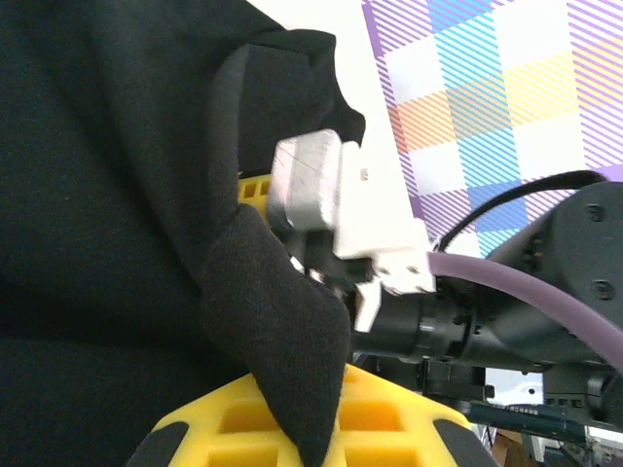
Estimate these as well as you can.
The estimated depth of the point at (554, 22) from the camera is fifty-three centimetres.
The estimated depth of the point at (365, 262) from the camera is fourteen centimetres.
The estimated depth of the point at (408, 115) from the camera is sixty-eight centimetres.
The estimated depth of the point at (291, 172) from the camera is fourteen centimetres.
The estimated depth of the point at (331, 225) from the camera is thirteen centimetres.
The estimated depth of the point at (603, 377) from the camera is nineteen centimetres.
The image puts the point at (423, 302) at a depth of nineteen centimetres.
